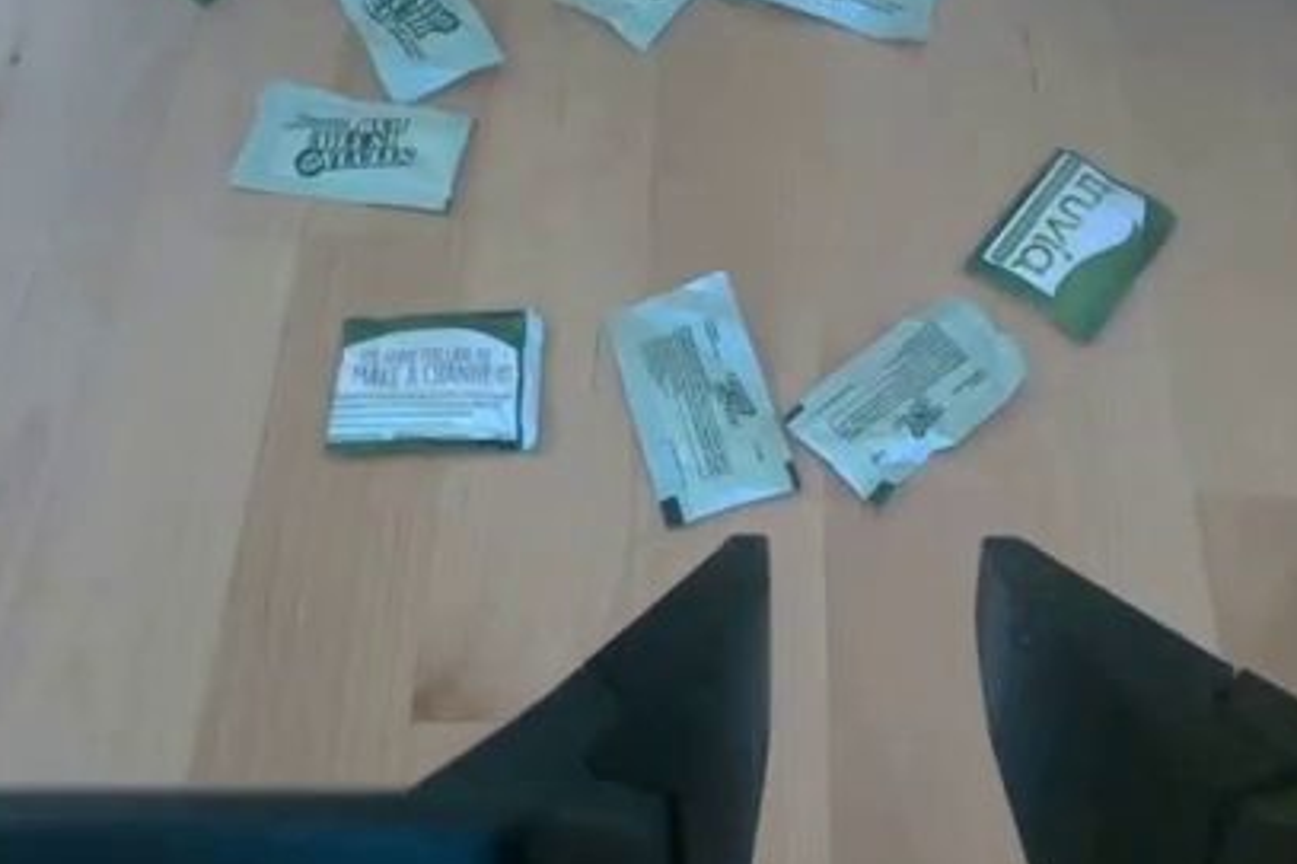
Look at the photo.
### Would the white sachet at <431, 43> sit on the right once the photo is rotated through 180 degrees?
yes

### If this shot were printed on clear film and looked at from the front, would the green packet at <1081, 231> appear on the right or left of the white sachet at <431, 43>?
right

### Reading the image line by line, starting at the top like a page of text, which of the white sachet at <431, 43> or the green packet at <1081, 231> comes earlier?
the white sachet

